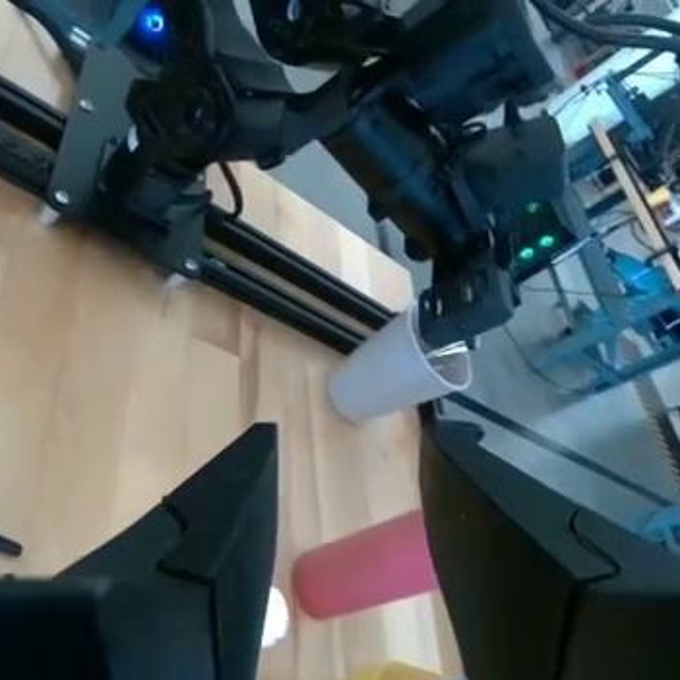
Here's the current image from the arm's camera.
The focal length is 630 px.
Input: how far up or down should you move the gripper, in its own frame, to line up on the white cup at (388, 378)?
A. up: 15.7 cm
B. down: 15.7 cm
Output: B.
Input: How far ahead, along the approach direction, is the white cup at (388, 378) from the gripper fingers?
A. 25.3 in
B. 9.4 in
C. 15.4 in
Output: C.
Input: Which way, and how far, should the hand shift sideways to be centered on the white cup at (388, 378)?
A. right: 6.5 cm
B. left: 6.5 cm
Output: A.
